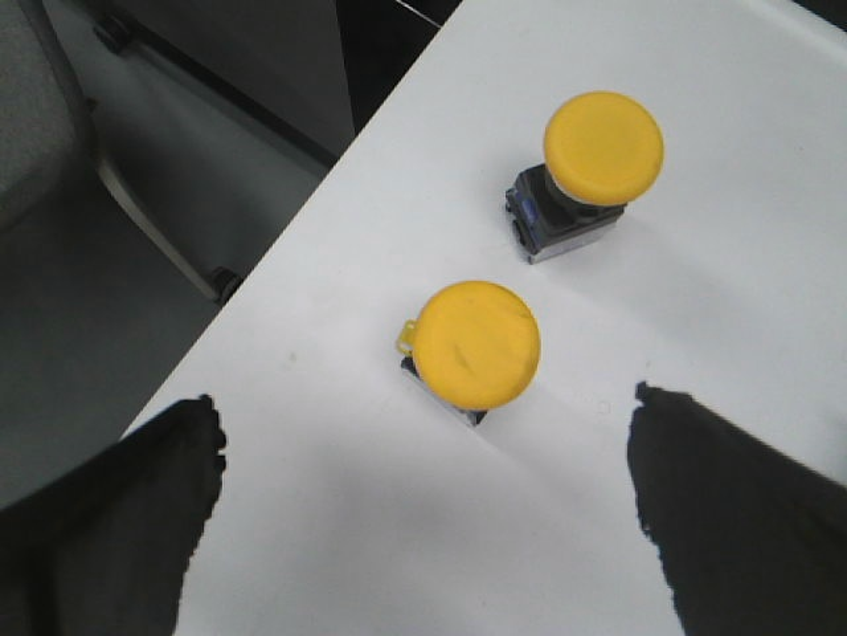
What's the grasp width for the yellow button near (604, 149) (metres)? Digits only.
0.037
